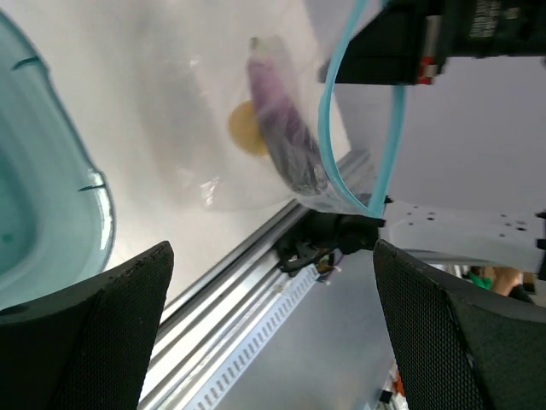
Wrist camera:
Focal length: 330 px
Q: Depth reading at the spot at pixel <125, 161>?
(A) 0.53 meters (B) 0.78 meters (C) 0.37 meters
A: C
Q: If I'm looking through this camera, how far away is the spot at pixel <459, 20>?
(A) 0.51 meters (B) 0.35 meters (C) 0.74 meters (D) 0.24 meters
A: D
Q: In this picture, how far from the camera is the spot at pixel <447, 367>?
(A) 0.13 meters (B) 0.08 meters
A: B
